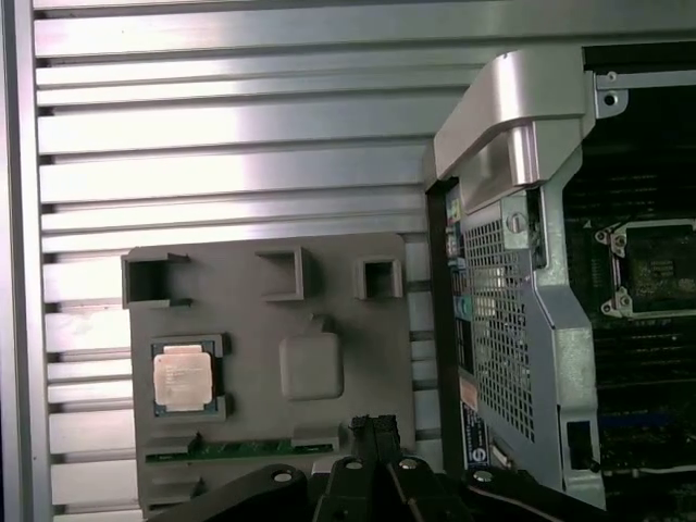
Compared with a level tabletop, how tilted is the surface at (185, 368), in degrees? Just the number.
2
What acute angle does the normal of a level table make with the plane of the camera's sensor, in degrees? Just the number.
87
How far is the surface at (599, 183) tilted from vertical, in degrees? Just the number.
88
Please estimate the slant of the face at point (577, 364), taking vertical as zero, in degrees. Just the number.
88
